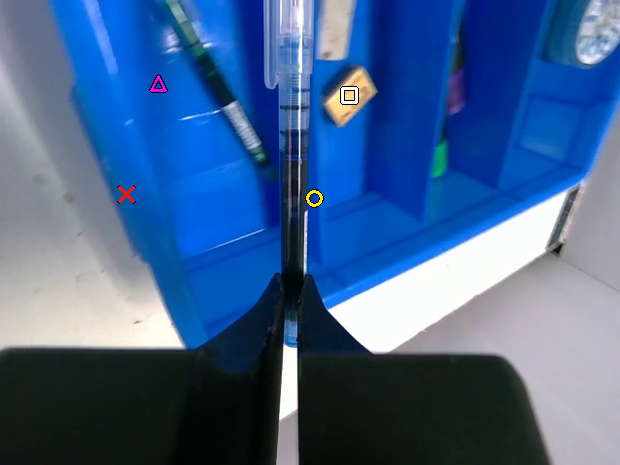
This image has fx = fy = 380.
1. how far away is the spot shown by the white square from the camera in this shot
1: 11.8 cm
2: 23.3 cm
2
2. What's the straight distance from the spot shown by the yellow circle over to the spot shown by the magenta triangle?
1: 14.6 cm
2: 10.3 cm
2
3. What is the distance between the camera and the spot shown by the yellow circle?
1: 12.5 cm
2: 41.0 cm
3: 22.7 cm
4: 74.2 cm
3
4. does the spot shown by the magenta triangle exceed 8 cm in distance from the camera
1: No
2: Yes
2
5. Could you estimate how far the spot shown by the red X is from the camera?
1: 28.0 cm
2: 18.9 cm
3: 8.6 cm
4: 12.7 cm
4
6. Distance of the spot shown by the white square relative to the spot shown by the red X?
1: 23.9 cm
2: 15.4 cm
2
